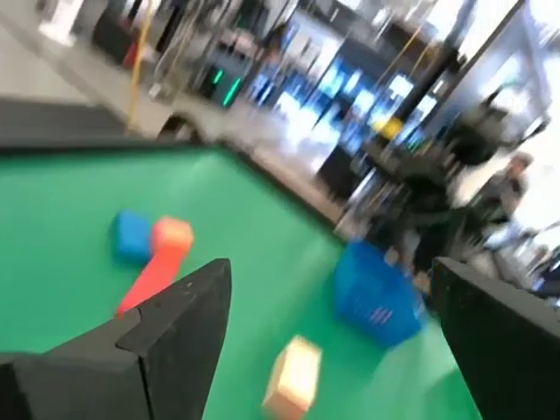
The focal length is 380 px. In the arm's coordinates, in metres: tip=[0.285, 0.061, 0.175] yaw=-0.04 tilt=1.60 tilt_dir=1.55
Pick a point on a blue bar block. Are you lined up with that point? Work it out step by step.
Blue bar block: pixel (132, 225)
Where the gripper would land if it went straight down: below the image
Offset right in the image ≈ -0.100 m
Offset up in the image ≈ 0.245 m
Image right, in the arm's axes = (cos(yaw), sin(yaw)) = (cos(-0.04), sin(-0.04)) = (0.999, -0.040)
Image up, in the arm's axes = (-sin(yaw), cos(yaw)) = (0.040, 0.999)
Move = offset right × image right + offset up × image up = -0.100 × (0.999, -0.040) + 0.245 × (0.040, 0.999) = (-0.090, 0.249) m
Target = tip + move = (0.285, 0.061) + (-0.090, 0.249) = (0.195, 0.310) m
Distance to move = √((-0.090)² + 0.249²) = 0.265 m
Lined up (within 0.02 m)? 0.265 ≥ 0.02, so no
